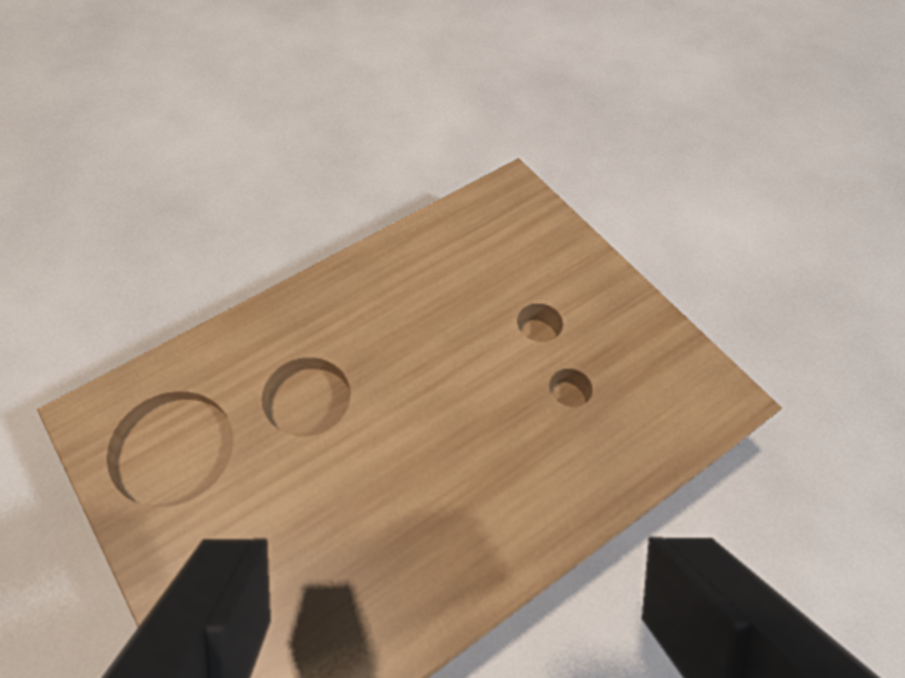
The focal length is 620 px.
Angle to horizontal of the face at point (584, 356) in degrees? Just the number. 0
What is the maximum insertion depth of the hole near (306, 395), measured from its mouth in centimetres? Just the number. 0.6
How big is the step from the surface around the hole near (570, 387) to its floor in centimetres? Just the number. 0.8
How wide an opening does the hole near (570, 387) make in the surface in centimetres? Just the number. 1.1
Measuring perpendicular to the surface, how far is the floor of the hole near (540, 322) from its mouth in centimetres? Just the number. 0.8
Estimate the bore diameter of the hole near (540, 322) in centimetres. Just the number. 1.2
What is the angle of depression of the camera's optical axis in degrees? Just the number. 58
